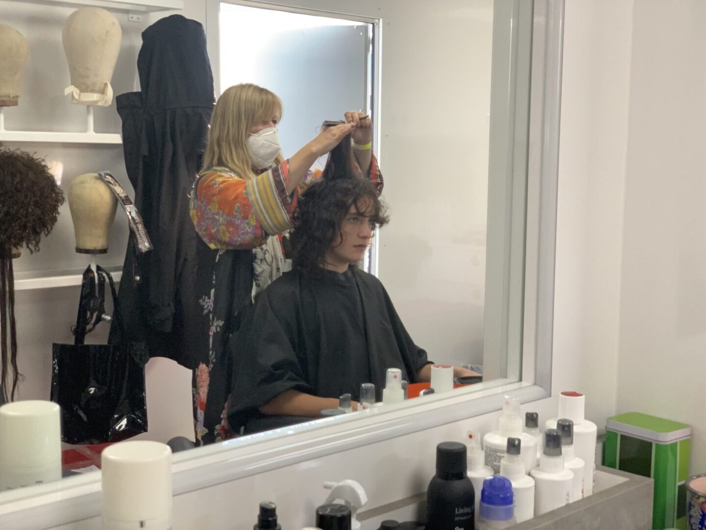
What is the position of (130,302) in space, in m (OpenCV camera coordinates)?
(-0.53, 0.09, 1.70)

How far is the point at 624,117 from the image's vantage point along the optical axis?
117 centimetres

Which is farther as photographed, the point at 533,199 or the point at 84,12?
the point at 84,12

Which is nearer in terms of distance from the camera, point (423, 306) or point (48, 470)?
point (48, 470)

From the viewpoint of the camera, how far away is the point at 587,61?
1.11 meters

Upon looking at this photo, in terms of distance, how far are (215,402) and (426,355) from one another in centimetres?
41

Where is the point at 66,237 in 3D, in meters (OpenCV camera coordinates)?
(-0.63, -0.06, 1.58)

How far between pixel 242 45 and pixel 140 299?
25.3 inches

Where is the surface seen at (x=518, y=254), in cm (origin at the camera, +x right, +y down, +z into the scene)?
(25, -2, 110)

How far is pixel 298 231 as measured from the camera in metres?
1.29

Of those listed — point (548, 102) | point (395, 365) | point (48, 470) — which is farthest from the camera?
point (395, 365)

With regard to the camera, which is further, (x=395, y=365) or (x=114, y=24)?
(x=114, y=24)

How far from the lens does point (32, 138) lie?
147cm

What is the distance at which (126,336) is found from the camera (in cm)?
167

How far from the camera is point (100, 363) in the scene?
1.46 meters

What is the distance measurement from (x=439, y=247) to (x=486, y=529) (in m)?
1.18

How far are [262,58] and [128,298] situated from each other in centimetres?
64

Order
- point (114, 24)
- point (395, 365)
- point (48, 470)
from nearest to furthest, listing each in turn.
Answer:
point (48, 470) < point (395, 365) < point (114, 24)

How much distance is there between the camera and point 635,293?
1.18m

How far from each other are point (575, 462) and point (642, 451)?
0.24 metres

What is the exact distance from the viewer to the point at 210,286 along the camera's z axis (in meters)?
1.44

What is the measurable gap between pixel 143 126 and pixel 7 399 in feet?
2.28

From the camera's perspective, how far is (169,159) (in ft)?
5.54
